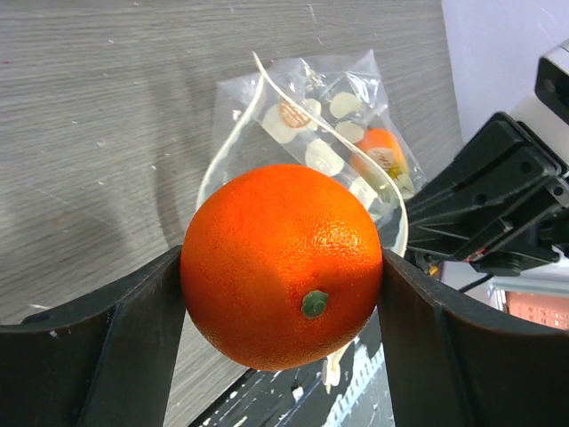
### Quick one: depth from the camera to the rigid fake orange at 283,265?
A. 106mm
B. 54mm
A

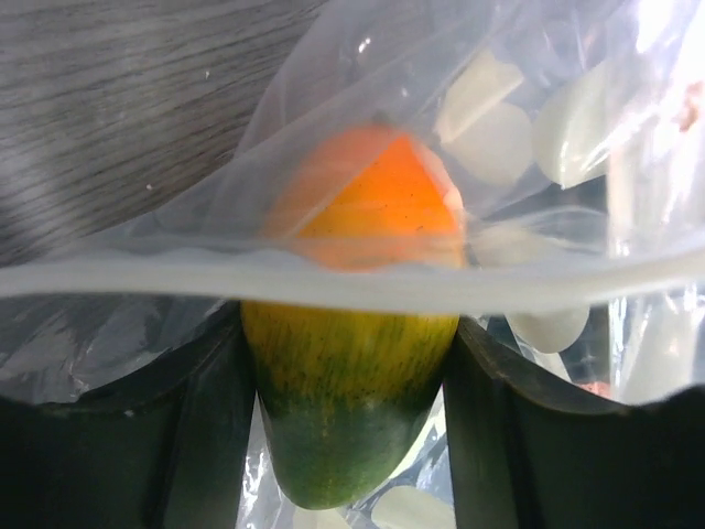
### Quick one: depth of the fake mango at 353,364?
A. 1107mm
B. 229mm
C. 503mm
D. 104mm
D

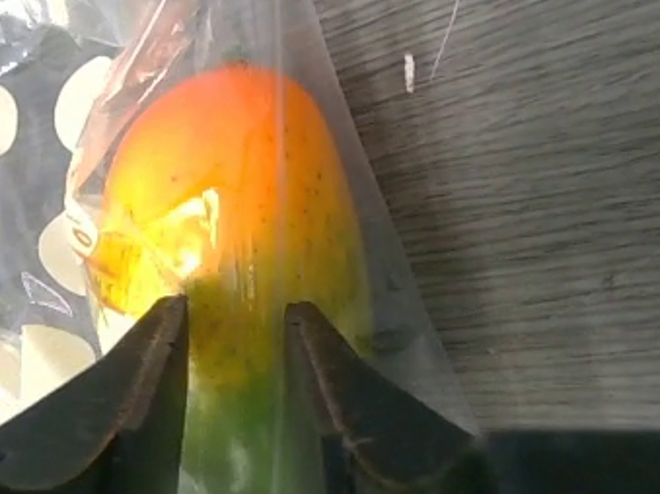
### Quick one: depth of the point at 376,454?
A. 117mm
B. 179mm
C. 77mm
C

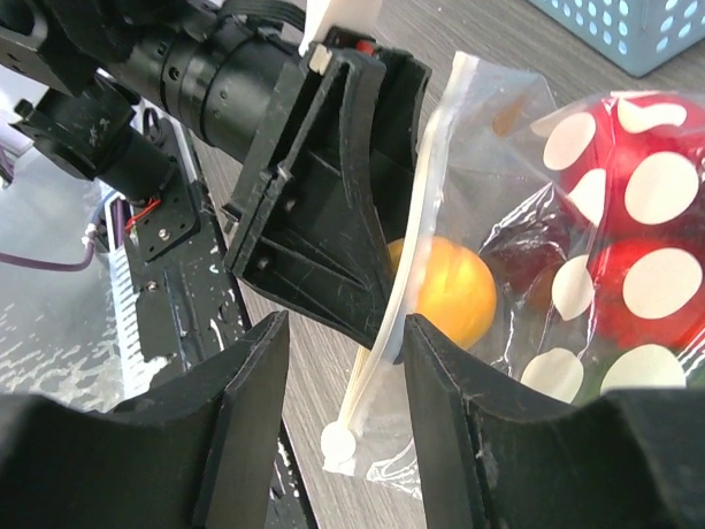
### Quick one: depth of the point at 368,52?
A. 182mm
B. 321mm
A

